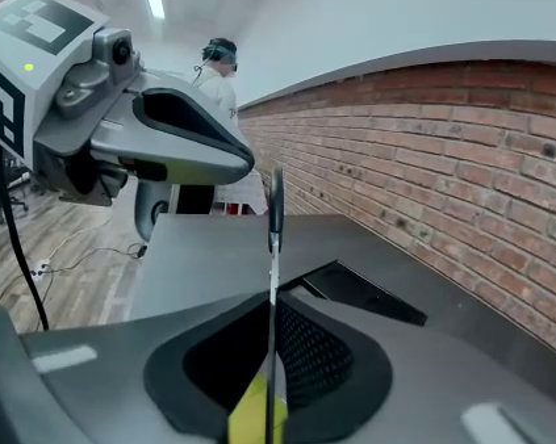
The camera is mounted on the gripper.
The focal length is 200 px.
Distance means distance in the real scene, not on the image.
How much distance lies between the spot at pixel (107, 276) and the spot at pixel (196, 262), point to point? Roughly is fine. 132 centimeters
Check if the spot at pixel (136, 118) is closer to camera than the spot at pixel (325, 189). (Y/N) Y
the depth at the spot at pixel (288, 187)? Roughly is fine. 150 centimeters
